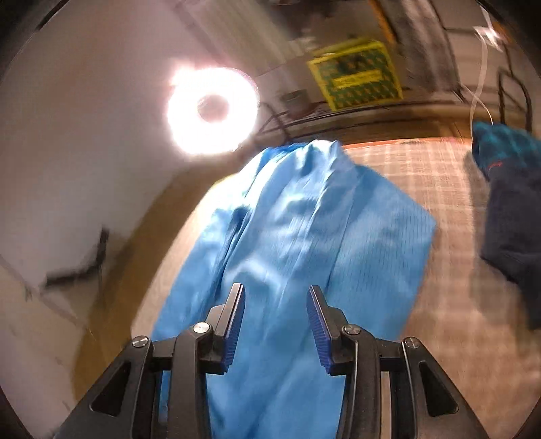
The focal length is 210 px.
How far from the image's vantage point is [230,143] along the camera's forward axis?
2.221 feet

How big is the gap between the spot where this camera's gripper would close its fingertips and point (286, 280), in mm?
149

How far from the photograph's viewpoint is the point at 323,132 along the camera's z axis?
3.703ft

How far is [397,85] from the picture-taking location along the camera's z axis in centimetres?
53.6

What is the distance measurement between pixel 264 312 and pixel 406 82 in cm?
93.6

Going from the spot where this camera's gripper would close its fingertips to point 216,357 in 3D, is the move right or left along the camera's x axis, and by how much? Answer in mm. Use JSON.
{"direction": "left", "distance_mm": 22}

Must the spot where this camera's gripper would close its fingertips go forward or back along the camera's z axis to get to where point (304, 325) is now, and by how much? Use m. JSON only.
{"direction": "forward", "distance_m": 0.096}

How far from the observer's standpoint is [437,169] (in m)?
0.25

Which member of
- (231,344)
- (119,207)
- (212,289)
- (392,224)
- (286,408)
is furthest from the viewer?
(119,207)

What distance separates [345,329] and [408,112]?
1.22 m

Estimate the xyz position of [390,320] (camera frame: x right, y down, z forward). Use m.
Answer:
(0.121, 0.089, 0.174)

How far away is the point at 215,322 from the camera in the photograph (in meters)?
0.08

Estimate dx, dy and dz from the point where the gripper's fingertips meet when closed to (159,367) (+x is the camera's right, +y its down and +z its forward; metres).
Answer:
(-0.046, 0.018, -0.068)

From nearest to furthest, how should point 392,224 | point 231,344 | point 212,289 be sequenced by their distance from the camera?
1. point 231,344
2. point 392,224
3. point 212,289

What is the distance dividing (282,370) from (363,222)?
0.676ft

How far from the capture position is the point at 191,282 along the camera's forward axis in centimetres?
40.0

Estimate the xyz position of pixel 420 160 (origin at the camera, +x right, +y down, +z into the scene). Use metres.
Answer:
(0.261, -0.127, 0.279)

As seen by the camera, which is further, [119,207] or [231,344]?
[119,207]

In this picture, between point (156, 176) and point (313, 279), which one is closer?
point (313, 279)

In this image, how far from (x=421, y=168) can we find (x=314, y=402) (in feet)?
1.21

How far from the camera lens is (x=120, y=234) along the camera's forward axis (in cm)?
203.8

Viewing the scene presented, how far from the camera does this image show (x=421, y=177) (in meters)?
0.26

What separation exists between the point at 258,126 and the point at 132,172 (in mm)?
1917

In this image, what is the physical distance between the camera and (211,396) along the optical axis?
0.21 meters

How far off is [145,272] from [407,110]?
1997mm

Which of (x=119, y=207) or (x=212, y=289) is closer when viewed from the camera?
(x=212, y=289)

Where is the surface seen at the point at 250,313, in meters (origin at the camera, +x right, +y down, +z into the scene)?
(-0.028, 0.109, 0.268)
